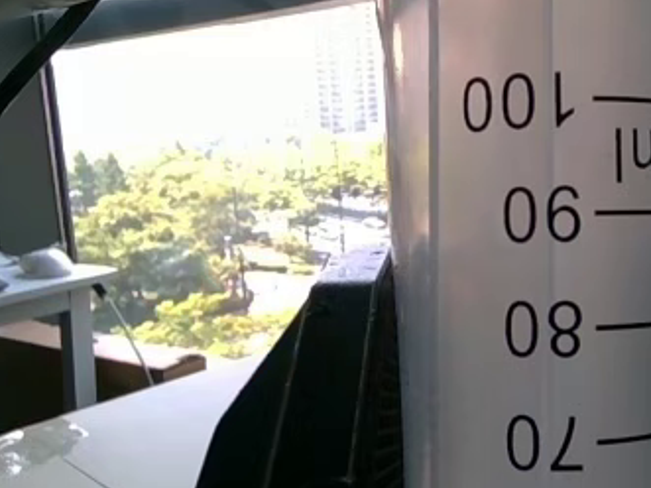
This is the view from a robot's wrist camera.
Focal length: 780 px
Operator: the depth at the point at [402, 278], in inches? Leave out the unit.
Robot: 3.0
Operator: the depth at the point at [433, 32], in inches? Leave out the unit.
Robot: 2.8
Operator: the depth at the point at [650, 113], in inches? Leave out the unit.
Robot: 2.6
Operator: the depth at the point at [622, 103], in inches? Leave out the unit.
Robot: 2.6
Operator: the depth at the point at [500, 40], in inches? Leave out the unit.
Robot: 2.6
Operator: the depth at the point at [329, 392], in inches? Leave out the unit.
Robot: 2.6
